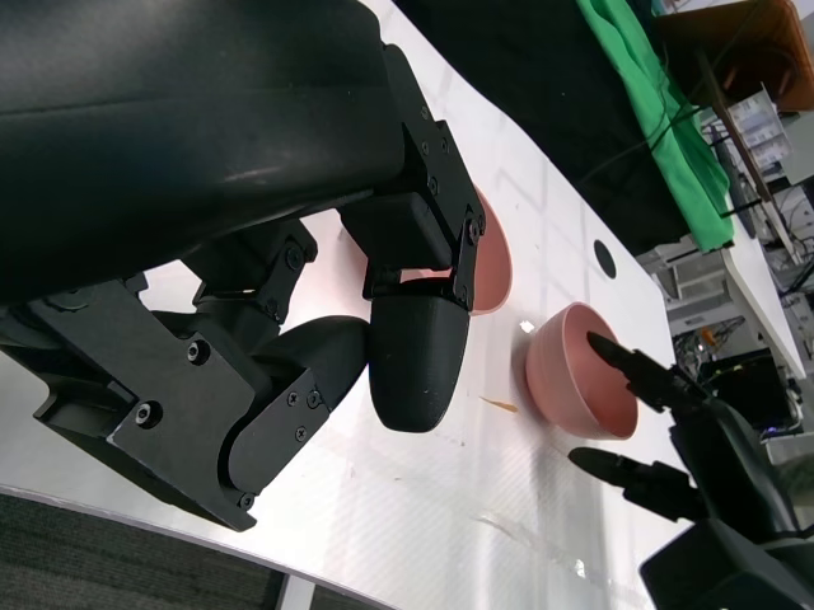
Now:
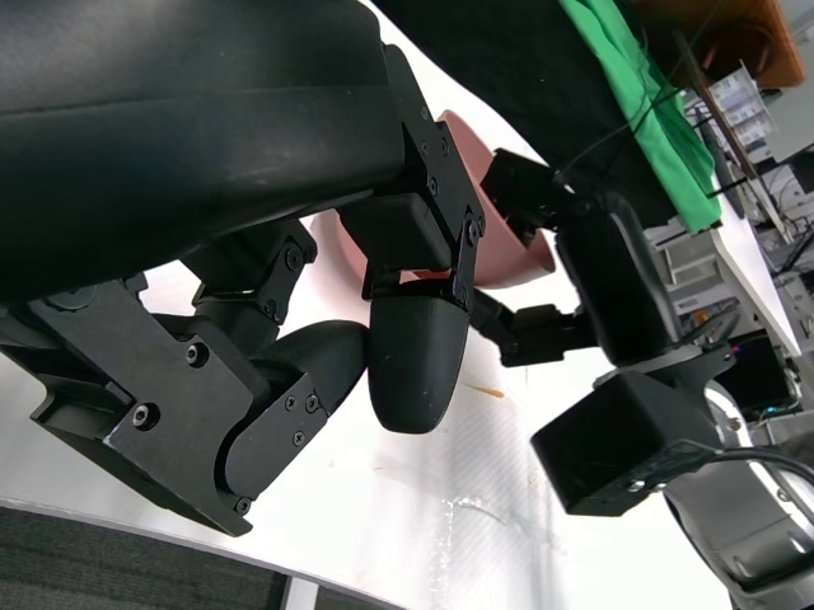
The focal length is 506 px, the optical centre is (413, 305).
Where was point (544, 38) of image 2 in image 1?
[568, 52]
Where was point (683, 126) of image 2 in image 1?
[700, 145]
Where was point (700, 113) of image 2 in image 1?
[716, 132]
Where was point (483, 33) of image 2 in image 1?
[507, 44]
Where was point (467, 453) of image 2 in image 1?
[481, 466]
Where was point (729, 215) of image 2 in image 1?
[741, 235]
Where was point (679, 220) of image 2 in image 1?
[691, 238]
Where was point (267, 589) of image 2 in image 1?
[264, 585]
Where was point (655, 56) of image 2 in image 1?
[676, 74]
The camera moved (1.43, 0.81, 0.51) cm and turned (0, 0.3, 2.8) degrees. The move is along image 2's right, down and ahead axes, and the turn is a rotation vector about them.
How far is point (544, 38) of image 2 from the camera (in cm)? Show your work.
In image 1: (568, 52)
Lens distortion: small
With the camera's turn undone = (568, 52) rotated by (0, -0.3, -2.8) degrees = (553, 45)
Shift in x = 553 - 544 = 9 px, too small to triangulate
Depth by eye: about 78.8 cm
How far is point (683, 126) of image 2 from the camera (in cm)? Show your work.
In image 1: (700, 145)
Lens distortion: small
With the camera's turn undone = (700, 145) rotated by (0, -0.3, -2.8) degrees = (688, 132)
Shift in y = 132 - 126 = 6 px, too small to triangulate
Depth by eye: about 106.4 cm
